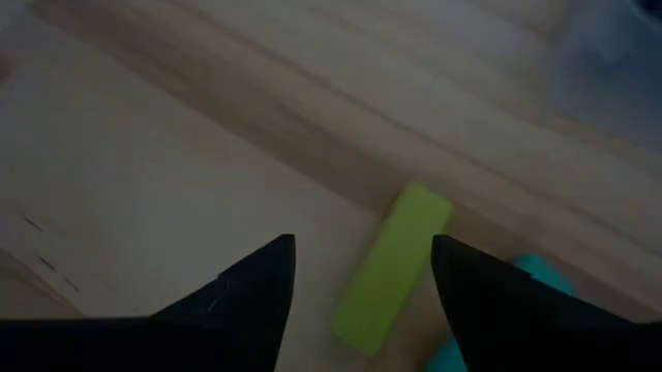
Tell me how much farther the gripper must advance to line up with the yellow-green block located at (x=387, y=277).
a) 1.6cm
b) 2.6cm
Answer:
b
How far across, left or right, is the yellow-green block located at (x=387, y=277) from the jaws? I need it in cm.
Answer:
1.2cm to the right
